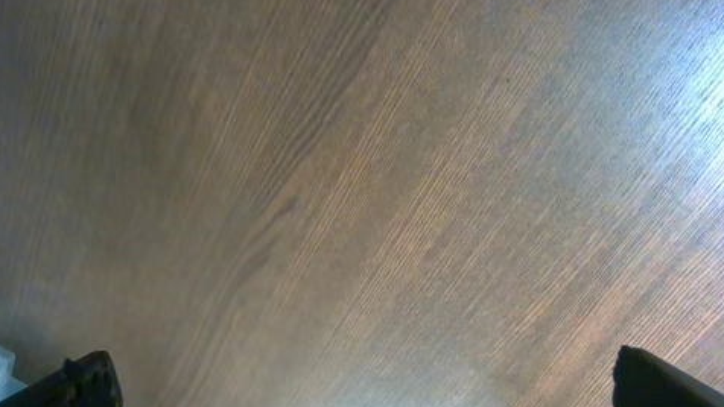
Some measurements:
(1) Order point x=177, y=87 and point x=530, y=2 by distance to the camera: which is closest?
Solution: point x=530, y=2
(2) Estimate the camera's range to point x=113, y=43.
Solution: 331 millimeters
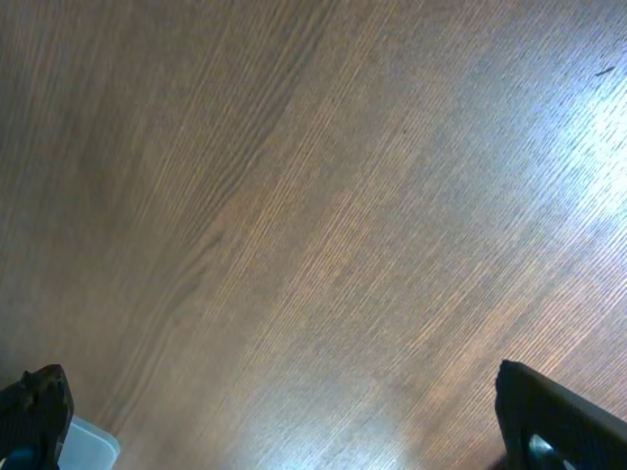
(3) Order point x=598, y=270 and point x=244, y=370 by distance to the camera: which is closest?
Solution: point x=598, y=270
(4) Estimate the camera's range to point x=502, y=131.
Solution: 302 millimeters
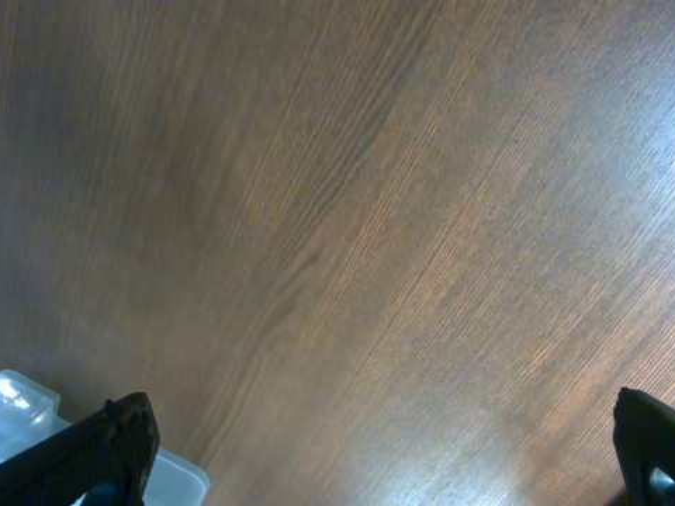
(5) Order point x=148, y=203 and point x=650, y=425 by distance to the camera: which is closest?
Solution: point x=650, y=425
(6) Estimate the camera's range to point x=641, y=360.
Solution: 315 millimeters
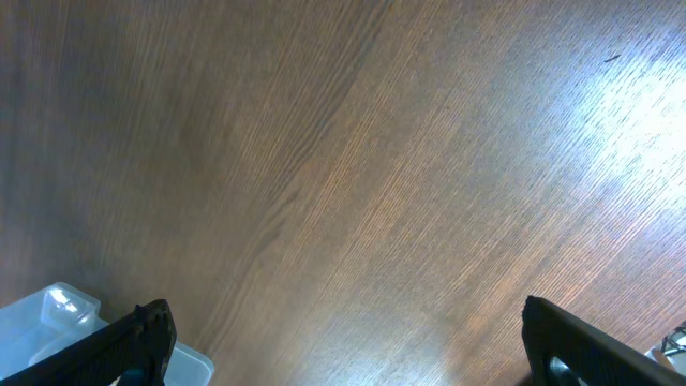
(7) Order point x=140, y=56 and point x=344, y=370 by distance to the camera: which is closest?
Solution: point x=140, y=56
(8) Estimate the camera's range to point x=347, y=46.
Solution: 298 millimeters
